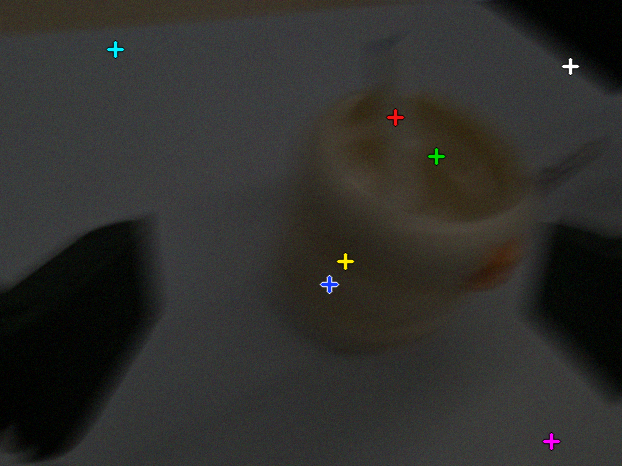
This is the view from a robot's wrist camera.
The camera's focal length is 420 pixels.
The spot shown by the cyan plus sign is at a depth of three hundred twenty-eight millimetres.
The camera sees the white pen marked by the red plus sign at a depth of one hundred eighty-six millimetres.
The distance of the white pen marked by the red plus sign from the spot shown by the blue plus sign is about seventy-nine millimetres.
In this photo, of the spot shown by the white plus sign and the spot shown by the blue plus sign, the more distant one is the spot shown by the white plus sign.
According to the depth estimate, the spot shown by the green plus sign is two hundred twenty-one millimetres from the camera.
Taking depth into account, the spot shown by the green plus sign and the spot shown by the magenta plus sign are one hundred fifty-eight millimetres apart.
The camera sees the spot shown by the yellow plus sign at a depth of one hundred seventy-one millimetres.
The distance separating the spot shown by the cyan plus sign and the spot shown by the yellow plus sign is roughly two hundred seventy-six millimetres.
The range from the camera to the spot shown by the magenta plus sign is two hundred twelve millimetres.
